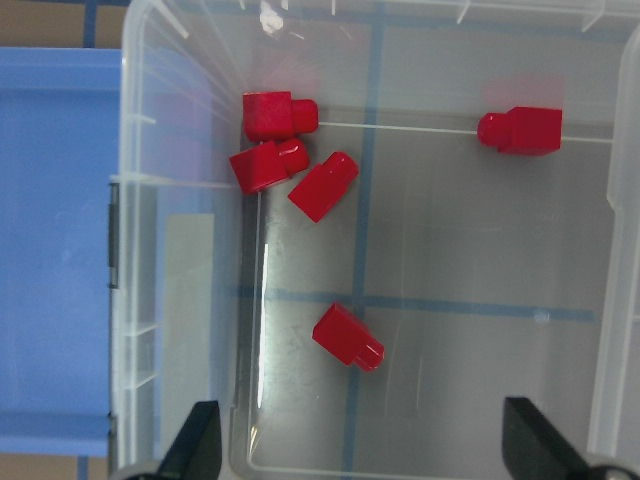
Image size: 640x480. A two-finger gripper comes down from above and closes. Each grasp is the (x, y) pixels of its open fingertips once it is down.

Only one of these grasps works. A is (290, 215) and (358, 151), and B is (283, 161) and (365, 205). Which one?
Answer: A

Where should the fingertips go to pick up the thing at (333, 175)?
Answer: [[320, 233], [334, 142]]

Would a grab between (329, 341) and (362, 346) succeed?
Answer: No

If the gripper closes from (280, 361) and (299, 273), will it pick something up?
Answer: No

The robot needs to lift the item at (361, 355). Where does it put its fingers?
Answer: [[329, 359], [369, 311]]

